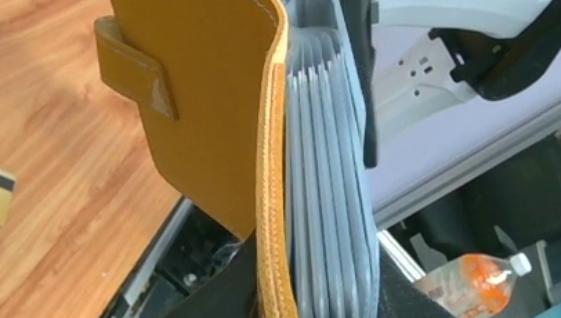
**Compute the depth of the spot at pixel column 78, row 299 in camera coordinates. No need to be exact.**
~52 cm

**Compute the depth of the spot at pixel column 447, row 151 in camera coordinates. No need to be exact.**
~91 cm

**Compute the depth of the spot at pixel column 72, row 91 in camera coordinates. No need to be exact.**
~65 cm

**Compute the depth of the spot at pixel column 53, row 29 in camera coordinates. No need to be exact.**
~68 cm

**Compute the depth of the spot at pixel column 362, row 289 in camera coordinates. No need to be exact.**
~9 cm

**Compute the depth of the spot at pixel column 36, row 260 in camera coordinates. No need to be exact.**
~51 cm

